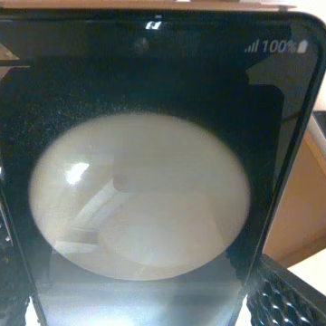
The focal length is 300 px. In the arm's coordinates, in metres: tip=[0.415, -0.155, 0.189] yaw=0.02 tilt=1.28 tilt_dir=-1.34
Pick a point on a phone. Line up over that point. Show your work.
Phone: pixel (143, 181)
Spot straight below the gripper: (140, 267)
Error right in the picture ≈ 0.018 m
Error up in the picture ≈ 0.022 m
Picture right, in the arm's axes = (cos(yaw), sin(yaw)) = (cos(0.02), sin(0.02)) = (1.000, 0.020)
Picture up, in the arm's axes = (-sin(yaw), cos(yaw)) = (-0.020, 1.000)
Move = error right × picture right + error up × picture up = 0.018 × (1.000, 0.020) + 0.022 × (-0.020, 1.000) = (0.018, 0.022) m
Goal = tip + move = (0.415, -0.155) + (0.018, 0.022) = (0.433, -0.133) m
Distance to move = √(0.018² + 0.022²) = 0.028 m
Already lined up (within 0.02 m)? 0.028 ≥ 0.02, so no
